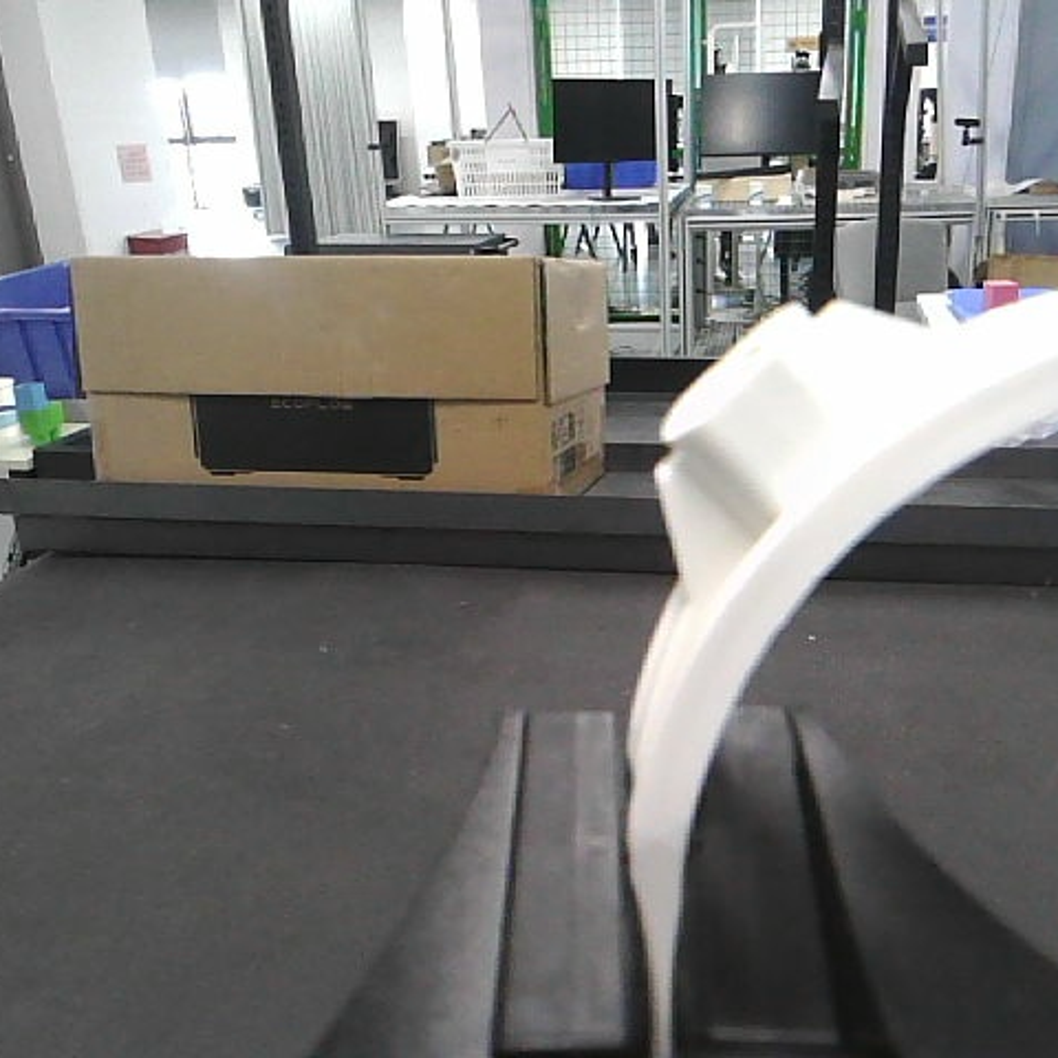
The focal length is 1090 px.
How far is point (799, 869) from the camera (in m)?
0.084
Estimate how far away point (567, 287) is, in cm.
102.2
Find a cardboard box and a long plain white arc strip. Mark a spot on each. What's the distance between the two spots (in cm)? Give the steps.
Cardboard box: pixel (325, 373), depth ≈ 100.4 cm
Long plain white arc strip: pixel (834, 417), depth ≈ 8.3 cm
Gap across the image ≈ 33.4 cm
Depth gap = 100.4 - 8.3 = 92.1 cm
Straight-line distance = √(gap across the image² + depth gap²) = √(33.4² + 92.1²) = 98.0 cm
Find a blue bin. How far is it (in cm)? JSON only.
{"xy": [9, 320], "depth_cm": 165.0}
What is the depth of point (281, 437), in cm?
103.0
